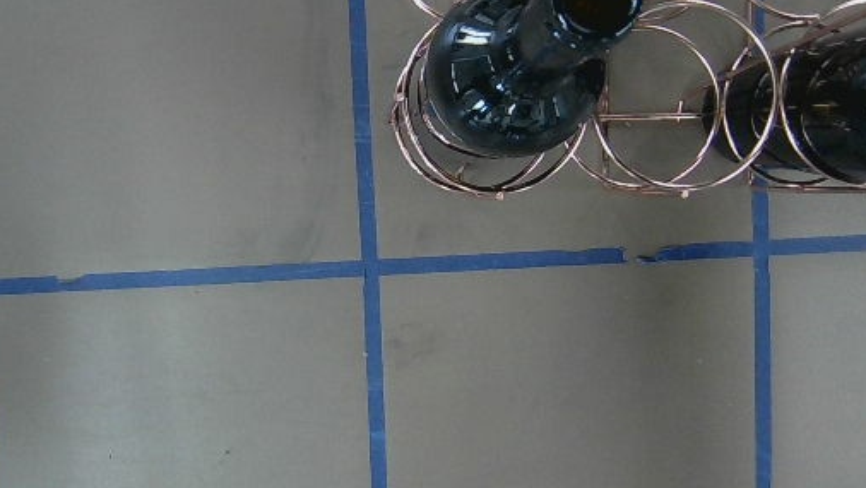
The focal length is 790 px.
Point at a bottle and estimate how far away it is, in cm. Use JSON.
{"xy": [517, 53], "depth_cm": 27.0}
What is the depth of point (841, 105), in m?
0.327
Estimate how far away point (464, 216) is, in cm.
47.7
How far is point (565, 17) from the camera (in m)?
0.222
